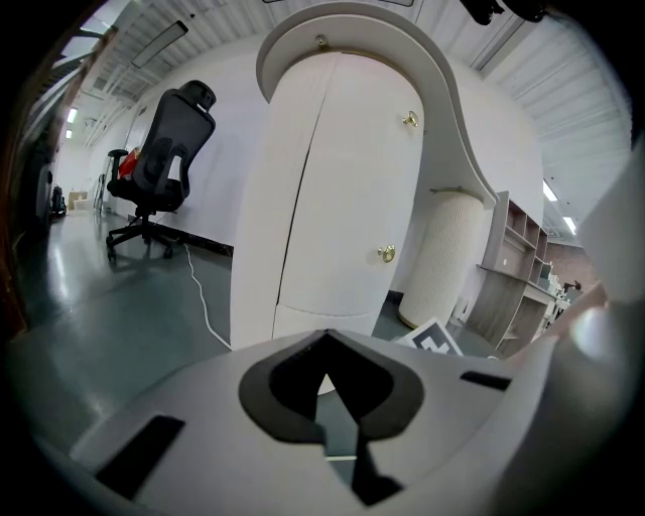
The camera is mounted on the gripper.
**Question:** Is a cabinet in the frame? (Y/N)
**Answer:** Y

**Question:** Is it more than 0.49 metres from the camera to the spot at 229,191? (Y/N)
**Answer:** Y

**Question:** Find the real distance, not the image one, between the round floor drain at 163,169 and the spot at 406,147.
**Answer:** I don't see the round floor drain anywhere in the frame.

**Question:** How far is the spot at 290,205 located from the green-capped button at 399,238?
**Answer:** This photo doesn't show any green-capped button.

